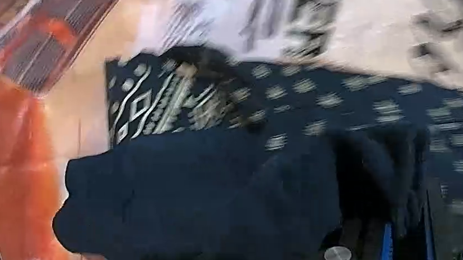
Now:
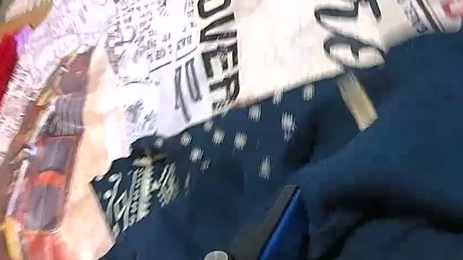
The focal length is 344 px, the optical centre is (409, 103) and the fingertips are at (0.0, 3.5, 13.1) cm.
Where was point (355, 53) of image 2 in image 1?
[435, 70]
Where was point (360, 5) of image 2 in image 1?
[453, 30]
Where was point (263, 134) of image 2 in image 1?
[355, 106]
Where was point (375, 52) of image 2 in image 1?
[455, 79]
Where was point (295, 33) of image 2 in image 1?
[391, 24]
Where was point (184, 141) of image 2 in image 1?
[258, 73]
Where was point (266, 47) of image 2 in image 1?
[362, 22]
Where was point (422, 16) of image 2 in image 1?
out of view
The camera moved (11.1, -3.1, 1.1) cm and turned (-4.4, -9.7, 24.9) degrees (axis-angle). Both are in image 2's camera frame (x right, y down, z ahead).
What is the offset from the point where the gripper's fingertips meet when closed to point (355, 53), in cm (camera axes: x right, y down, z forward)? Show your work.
Same point in image 1: (435, 70)
Lens distortion: small
With the camera's turn undone = (435, 70) rotated by (4.4, 9.7, -24.9) degrees = (471, 22)
Disparity in x = 471 - 355 = 116 px
Pixels from centre = 471 - 409 = 62 px
Depth = (focal length * move right - pixels from centre * move ahead) / disparity = (344 * 11.1 - 62 * 1.1) / 116 = (3818.4 - 68.2) / 116 = 3750.2 / 116 = 32.3 cm
Right of the camera = (x - centre x) * depth / focal length = (355 - 409) * 32.3 / 344 = -5.1 cm
Down from the camera = (y - centre y) * depth / focal length = (53 - 103) * 32.3 / 344 = -4.7 cm
From the fingertips = (right, down, depth) - fingertips = (-5.1, -4.7, 32.3) - (0.0, 3.5, 13.1) = (-5.1, -8.2, 19.2) cm
Between the fingers? no
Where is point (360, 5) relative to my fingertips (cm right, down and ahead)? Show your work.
Same point in image 1: (453, 30)
Lens distortion: small
With the camera's turn undone = (453, 30) rotated by (4.4, 9.7, -24.9) degrees = (471, -25)
Disparity in x = 471 - 360 = 111 px
Pixels from centre = 471 - 409 = 62 px
Depth = (focal length * move right - pixels from centre * move ahead) / disparity = (344 * 11.1 - 62 * 1.1) / 111 = (3818.4 - 68.2) / 111 = 3750.2 / 111 = 33.8 cm
Right of the camera ~ -5.0 cm
Down from the camera ~ -10.1 cm
From the fingertips = (right, down, depth) - fingertips = (-5.0, -10.1, 33.8) - (0.0, 3.5, 13.1) = (-5.0, -13.6, 20.7) cm
Between the fingers? no
